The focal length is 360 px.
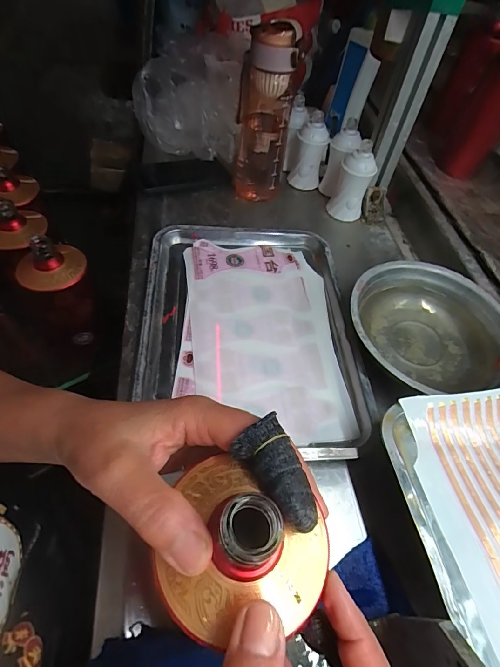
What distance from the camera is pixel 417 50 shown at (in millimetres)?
464

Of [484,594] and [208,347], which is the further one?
[208,347]

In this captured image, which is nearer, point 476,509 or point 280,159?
point 476,509

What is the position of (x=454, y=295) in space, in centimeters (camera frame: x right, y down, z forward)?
(27.1, -5.0, 48.0)

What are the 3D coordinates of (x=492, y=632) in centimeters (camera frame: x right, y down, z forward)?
(17.4, 21.4, 25.9)

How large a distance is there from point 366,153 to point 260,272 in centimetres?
24.8

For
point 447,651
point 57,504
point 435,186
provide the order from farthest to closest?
point 435,186 > point 57,504 > point 447,651

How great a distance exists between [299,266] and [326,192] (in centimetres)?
20.3

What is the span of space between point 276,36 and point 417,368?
45.4 centimetres

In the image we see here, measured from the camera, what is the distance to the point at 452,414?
34.9cm

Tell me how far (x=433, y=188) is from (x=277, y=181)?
277 mm

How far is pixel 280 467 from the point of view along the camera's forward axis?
170 millimetres

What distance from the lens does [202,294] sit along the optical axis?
482 millimetres

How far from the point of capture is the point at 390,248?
23.56 inches

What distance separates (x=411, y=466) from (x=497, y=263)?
1.256 feet

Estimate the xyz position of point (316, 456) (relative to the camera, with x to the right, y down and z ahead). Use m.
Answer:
(0.064, 0.119, 0.350)

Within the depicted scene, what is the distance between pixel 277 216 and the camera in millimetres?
624

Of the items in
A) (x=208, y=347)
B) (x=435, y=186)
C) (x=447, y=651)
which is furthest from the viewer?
(x=435, y=186)

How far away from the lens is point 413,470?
0.322 metres

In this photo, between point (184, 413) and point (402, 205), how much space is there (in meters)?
0.640

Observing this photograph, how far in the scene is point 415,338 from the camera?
0.469m

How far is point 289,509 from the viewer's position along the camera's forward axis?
161 millimetres

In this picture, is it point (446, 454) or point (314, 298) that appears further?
point (314, 298)
